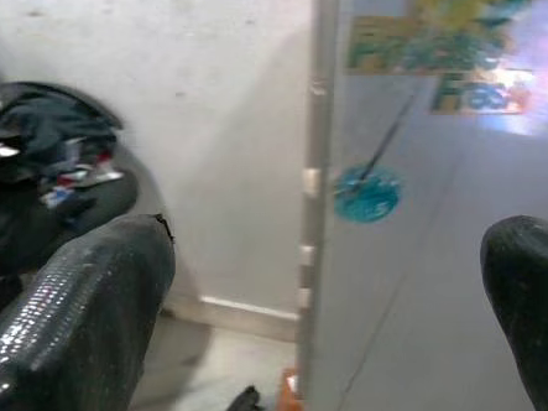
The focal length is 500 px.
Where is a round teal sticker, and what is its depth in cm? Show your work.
Position in the image: (364, 201)
Edge pixels: (335, 194), (400, 194)
Span in the image = 400 - 335 = 65 px
Real span ≈ 7.0 cm
Distance = focal length × real span / span in the image = 500 × 7.0 / 65 = 53.8 cm
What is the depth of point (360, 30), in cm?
43.6
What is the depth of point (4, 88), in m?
1.01
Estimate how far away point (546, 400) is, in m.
0.08
